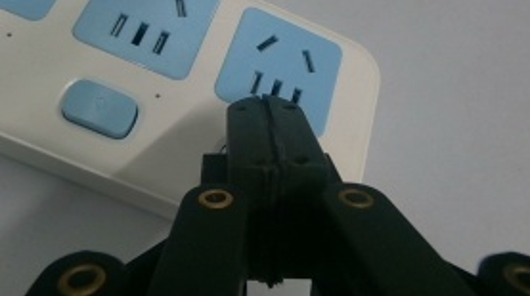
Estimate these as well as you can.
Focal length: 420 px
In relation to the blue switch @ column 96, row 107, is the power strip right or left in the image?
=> left
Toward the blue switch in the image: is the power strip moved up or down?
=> down
